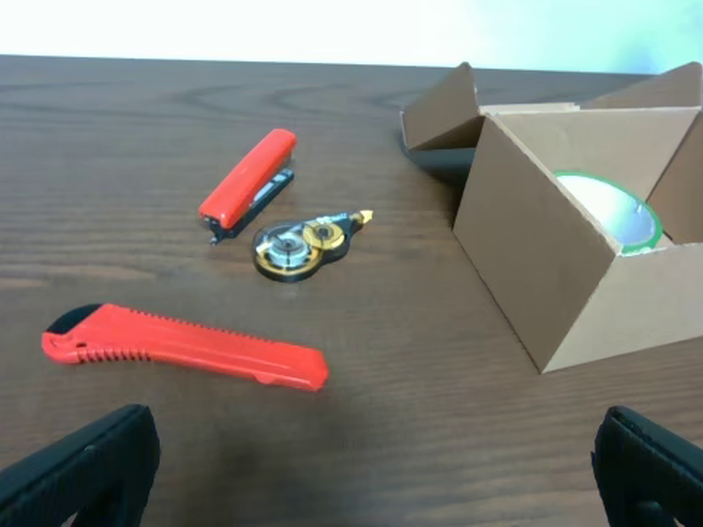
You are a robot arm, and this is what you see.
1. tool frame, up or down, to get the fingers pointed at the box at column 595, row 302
Down.
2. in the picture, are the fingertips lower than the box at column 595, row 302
Yes.
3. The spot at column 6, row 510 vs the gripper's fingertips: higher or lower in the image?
Lower.
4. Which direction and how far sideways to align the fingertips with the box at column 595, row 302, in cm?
11.3 centimetres right.
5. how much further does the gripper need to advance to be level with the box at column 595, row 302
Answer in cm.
13.6 centimetres.
